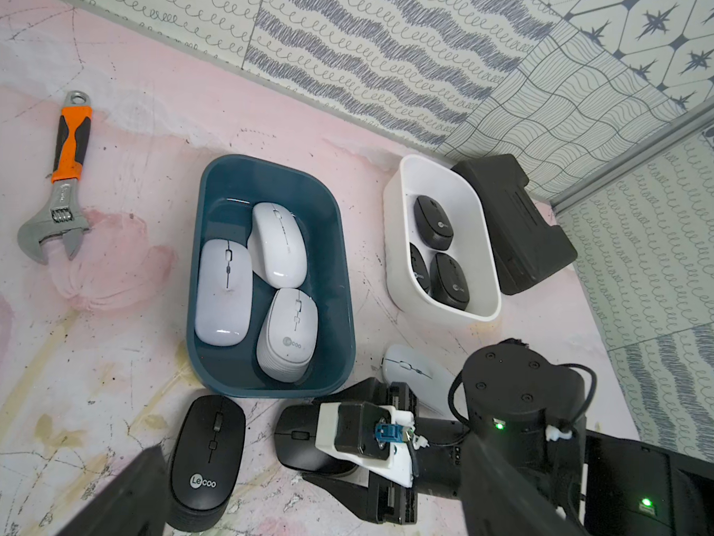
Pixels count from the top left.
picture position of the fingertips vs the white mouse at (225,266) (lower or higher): lower
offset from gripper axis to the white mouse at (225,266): 4 in left, then 3 in down
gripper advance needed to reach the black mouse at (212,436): 6 in
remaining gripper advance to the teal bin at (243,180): 14 in
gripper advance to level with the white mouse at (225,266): 11 in
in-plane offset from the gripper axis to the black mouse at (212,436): 3 in left, then 7 in down
